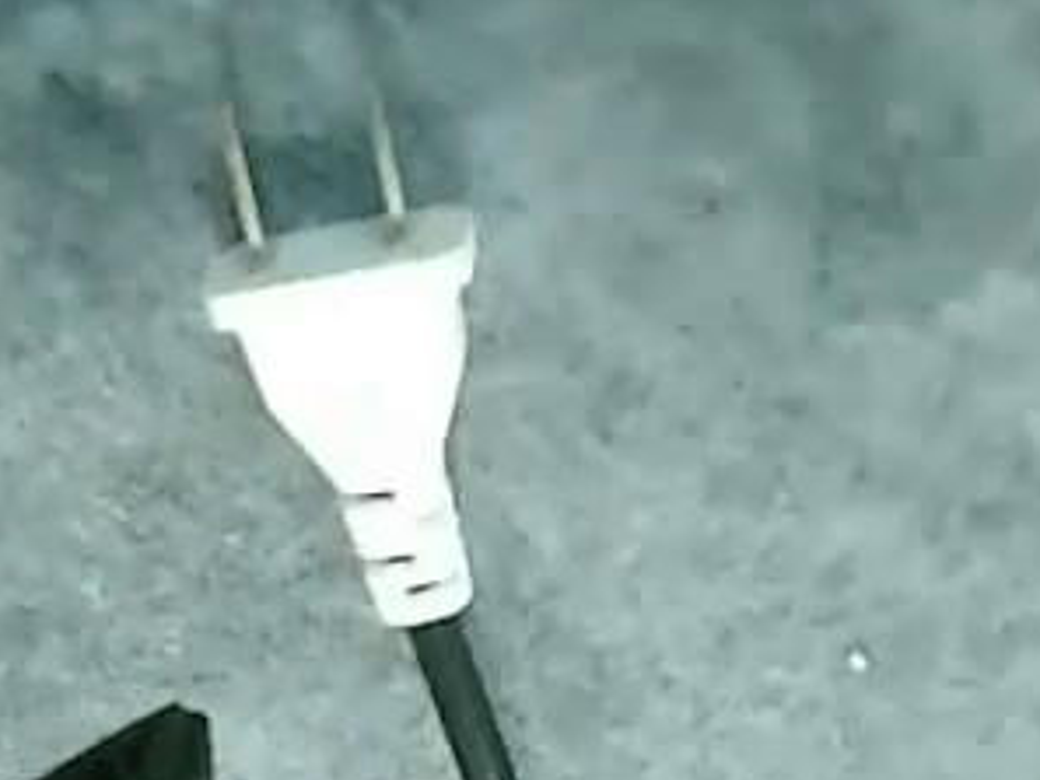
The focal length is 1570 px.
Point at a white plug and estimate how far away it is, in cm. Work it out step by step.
Position in the image: (348, 316)
Edge pixels: (249, 364), (463, 366)
Span in pixels = sqrt((463 - 249)^2 + (366 - 364)^2) = 214 px
True span ≈ 1.9 cm
Distance = focal length * true span / span in pixels = 1570 * 1.9 / 214 = 13.9 cm
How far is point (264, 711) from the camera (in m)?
0.17
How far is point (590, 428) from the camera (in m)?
0.15
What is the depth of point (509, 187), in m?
0.14
